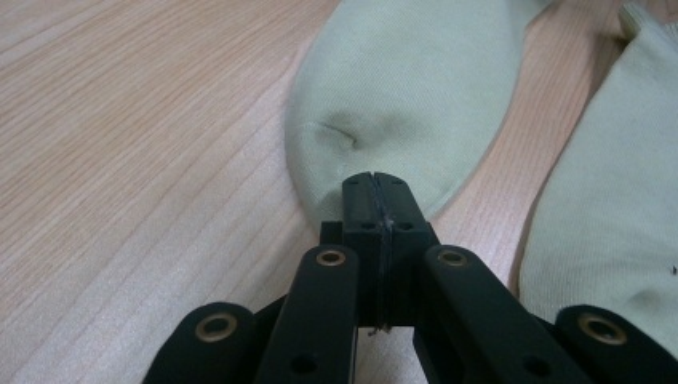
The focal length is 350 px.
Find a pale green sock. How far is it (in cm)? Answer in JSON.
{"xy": [405, 80], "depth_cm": 11.7}
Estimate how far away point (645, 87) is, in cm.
14.3
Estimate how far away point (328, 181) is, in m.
0.099
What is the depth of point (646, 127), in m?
0.136
